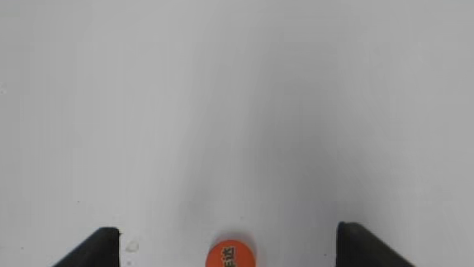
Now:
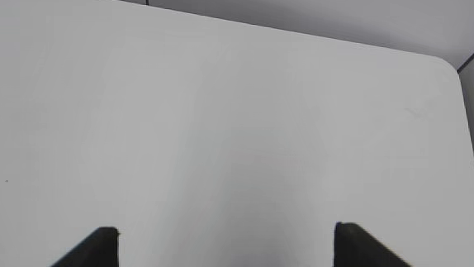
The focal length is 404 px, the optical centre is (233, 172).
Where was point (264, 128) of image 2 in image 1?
out of view
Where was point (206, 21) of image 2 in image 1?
out of view
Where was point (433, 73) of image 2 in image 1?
out of view
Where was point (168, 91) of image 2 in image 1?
out of view
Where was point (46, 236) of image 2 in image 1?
[57, 158]
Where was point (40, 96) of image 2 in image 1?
out of view
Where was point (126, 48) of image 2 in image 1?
out of view
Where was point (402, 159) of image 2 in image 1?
out of view
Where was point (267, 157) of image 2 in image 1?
[344, 21]
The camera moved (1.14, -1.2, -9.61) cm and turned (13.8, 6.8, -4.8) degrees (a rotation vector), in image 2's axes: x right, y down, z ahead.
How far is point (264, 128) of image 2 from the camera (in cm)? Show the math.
Same point in image 1: out of view, so can't triangulate
Estimated depth ≈ 39.2 cm
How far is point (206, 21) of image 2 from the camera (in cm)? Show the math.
Same point in image 1: out of view, so can't triangulate
Estimated depth ≈ 44.0 cm
